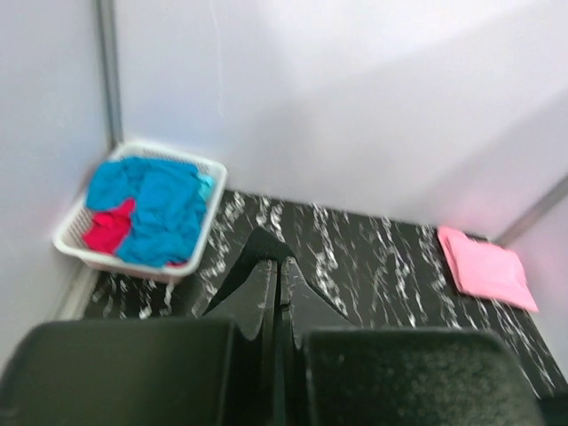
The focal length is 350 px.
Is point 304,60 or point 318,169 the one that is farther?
point 318,169

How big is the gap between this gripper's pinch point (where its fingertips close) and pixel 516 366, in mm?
119

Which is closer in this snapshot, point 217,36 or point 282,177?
point 217,36

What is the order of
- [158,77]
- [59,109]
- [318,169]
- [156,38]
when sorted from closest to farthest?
1. [59,109]
2. [156,38]
3. [158,77]
4. [318,169]

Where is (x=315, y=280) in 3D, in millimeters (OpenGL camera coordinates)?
(9, -20, -108)

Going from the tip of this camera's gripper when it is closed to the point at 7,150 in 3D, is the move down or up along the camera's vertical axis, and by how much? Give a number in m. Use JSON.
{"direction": "up", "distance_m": 0.106}

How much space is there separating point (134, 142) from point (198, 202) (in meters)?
0.240

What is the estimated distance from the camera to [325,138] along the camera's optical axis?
2.794 ft

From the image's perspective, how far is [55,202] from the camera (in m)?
0.605

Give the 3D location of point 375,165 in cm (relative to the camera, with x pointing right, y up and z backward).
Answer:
(24.1, 13.5, -91.9)

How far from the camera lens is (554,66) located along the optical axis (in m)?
0.729

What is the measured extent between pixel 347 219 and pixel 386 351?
0.993 m

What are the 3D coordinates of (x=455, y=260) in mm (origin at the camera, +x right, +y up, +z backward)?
(489, -127, -987)

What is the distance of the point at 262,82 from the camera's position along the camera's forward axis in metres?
0.744

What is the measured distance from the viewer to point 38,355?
0.105 feet

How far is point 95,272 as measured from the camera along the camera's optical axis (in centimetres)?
70.6

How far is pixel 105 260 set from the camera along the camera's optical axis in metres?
0.616

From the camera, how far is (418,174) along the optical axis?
945mm

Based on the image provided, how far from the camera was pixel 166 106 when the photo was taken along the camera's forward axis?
2.570ft

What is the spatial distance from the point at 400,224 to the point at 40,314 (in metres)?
0.930

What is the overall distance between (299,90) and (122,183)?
0.438 meters

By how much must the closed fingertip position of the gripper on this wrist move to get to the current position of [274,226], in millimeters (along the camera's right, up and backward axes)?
(-26, -8, -772)

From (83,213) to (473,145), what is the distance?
0.920m

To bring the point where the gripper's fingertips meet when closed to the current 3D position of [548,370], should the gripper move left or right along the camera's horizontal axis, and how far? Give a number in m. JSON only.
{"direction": "right", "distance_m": 0.026}

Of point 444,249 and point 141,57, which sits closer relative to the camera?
point 141,57

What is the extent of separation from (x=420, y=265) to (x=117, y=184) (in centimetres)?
80.0

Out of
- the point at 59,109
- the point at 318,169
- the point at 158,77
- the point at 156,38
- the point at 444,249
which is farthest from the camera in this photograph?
the point at 444,249
